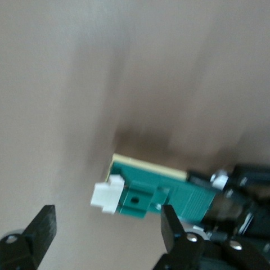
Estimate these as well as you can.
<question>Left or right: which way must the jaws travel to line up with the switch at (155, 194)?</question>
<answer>Right.</answer>
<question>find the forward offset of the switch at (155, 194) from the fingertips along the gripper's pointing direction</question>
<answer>2.7 in.</answer>
